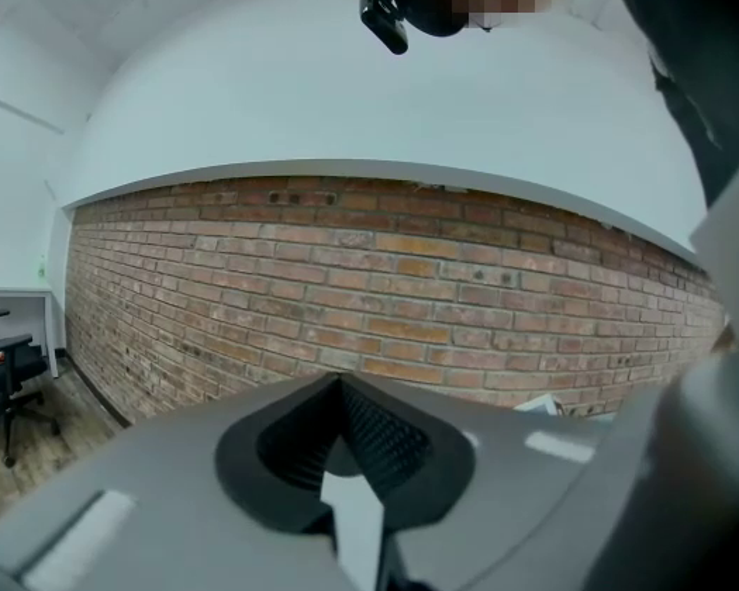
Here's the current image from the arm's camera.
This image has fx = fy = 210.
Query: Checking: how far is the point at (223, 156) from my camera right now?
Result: The depth is 448 millimeters.
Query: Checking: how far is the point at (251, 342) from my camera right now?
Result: The depth is 609 millimeters.
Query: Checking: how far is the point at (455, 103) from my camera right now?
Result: The depth is 403 millimeters.
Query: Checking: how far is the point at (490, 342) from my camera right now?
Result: The depth is 567 millimeters.
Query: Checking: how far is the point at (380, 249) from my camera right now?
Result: The depth is 576 millimeters.
